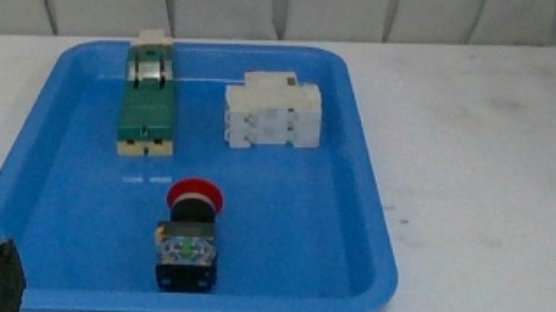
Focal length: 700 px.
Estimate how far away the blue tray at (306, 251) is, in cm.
48.7
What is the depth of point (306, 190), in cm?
53.0
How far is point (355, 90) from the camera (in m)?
0.665
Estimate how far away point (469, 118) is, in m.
0.623
